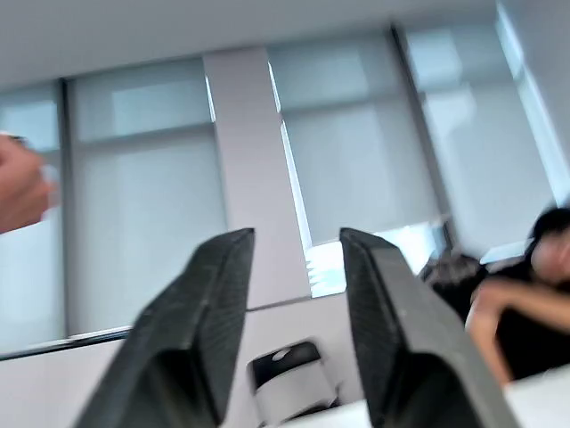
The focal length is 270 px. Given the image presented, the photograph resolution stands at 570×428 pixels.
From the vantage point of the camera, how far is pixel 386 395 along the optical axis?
62 millimetres

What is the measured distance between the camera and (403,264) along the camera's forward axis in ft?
0.218

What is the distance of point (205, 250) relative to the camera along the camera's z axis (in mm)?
72

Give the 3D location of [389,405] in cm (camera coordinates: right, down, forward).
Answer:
(2.3, 4.1, 6.3)

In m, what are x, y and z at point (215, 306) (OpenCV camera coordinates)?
(-0.016, 0.017, 0.060)

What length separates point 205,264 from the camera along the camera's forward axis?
0.067m

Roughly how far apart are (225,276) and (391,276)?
0.039 meters

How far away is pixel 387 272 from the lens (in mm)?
64

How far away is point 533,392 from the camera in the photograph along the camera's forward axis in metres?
0.688

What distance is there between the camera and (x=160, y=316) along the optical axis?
0.181 feet

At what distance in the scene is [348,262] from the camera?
0.267 ft

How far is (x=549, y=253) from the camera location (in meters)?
0.867

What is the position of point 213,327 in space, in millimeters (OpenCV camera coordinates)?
(-17, 22, 60)
